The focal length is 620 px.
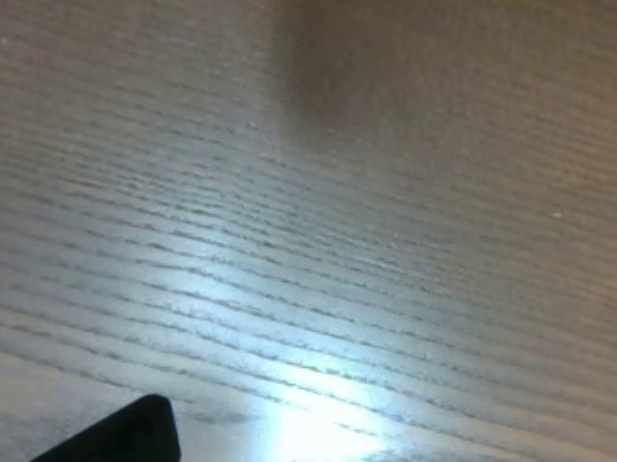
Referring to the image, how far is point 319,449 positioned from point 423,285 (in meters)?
0.073

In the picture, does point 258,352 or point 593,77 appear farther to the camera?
point 258,352

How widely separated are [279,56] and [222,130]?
3.0cm

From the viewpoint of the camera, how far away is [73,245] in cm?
21.6

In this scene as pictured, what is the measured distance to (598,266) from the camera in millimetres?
209

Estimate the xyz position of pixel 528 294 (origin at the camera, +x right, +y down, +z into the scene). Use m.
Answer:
(0.079, 0.023, 0.214)

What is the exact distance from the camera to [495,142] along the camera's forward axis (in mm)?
199

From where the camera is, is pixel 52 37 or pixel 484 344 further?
pixel 484 344

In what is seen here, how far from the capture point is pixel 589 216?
204mm

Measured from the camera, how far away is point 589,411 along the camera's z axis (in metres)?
0.225

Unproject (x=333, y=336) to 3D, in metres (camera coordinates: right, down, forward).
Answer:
(0.010, 0.037, 0.221)

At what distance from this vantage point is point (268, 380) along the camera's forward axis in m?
0.227

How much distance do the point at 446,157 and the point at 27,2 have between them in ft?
0.436

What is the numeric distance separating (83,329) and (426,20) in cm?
15.2

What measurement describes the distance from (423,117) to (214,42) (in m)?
0.068

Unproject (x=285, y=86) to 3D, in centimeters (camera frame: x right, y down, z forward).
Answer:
(-0.6, -4.5, 19.9)

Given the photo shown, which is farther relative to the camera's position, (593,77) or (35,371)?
(35,371)

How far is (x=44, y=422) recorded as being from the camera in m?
0.234

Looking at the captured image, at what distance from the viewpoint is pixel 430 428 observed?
0.754 ft

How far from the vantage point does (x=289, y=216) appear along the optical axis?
0.210 m

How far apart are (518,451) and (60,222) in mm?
182
